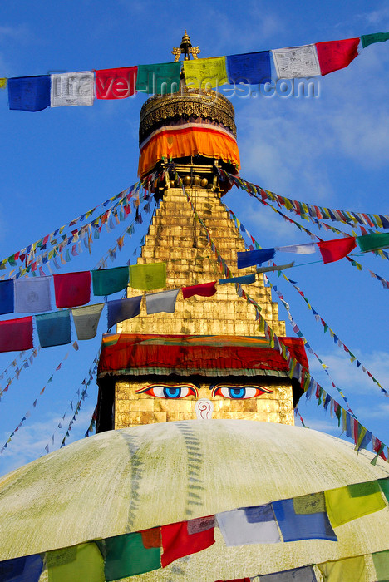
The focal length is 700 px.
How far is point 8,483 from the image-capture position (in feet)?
25.2

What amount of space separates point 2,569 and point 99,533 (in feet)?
2.89

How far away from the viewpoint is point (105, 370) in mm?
9953

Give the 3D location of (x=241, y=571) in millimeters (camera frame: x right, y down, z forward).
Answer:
(396, 2367, 5891)

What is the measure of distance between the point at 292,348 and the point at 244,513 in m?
5.03

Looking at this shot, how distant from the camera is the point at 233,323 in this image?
10.7 meters

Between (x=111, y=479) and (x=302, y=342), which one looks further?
(x=302, y=342)

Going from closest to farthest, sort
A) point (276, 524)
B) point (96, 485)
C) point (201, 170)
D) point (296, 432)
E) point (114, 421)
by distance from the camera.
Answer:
1. point (276, 524)
2. point (96, 485)
3. point (296, 432)
4. point (114, 421)
5. point (201, 170)

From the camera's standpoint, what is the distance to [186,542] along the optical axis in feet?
18.0

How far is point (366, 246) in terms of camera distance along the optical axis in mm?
7414

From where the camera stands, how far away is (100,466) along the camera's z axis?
23.3 feet

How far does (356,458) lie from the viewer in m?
7.54

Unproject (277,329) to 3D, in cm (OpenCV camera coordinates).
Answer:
(128, 60, 1080)

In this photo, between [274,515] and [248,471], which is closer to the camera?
[274,515]

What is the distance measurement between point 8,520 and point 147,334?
13.6 ft

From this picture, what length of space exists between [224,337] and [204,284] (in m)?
2.59

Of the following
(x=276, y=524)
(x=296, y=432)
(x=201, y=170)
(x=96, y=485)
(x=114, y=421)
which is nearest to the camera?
(x=276, y=524)

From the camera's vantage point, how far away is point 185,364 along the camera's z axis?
9.93 metres

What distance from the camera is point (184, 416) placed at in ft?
32.2

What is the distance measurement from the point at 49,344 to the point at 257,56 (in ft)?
13.8

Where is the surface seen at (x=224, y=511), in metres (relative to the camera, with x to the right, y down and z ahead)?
(0.25, 1.86, 5.88)

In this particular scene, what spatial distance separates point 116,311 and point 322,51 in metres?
3.95

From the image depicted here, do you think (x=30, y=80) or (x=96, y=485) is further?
(x=30, y=80)
